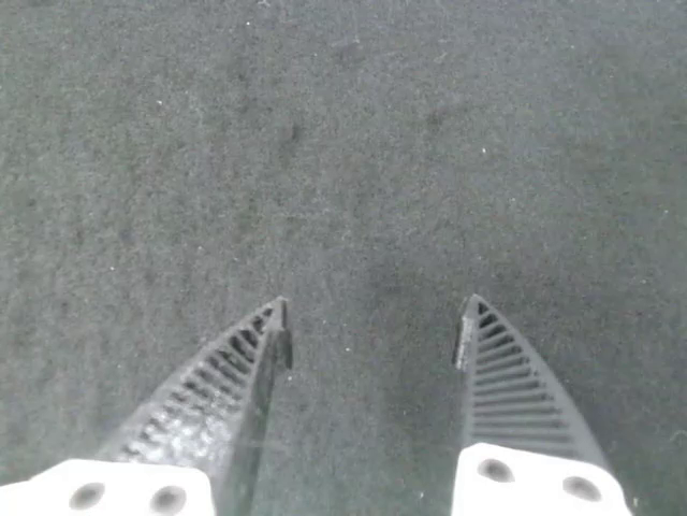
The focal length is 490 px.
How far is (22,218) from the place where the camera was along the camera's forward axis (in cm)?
18.6

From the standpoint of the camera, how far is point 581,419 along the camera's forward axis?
0.290 ft

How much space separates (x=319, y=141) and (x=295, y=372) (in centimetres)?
8.3

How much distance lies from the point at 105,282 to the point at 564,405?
151mm

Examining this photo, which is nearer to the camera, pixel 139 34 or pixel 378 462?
pixel 378 462

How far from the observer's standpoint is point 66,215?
0.603 feet

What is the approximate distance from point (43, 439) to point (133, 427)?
10.2 centimetres

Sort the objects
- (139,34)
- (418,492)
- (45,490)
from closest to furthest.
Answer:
(45,490)
(418,492)
(139,34)

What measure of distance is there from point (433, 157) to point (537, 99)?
1.70 inches

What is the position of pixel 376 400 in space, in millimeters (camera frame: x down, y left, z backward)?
(47, -12, -152)

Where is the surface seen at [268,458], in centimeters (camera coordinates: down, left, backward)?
(6.4, 2.1, -15.2)

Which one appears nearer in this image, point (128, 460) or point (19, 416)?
point (128, 460)

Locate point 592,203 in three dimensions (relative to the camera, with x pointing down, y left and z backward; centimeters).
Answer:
(-1.5, -8.5, -16.3)

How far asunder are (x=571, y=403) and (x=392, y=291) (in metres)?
0.076

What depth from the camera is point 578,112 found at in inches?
6.81

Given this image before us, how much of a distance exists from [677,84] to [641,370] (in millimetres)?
102

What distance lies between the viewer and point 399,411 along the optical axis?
151 mm

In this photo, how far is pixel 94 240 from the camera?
0.180 meters

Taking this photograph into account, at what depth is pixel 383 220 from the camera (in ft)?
0.553

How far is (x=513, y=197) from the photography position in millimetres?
166

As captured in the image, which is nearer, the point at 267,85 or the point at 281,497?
the point at 281,497

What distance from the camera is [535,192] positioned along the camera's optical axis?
16.6cm

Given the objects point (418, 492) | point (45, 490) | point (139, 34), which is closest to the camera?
point (45, 490)
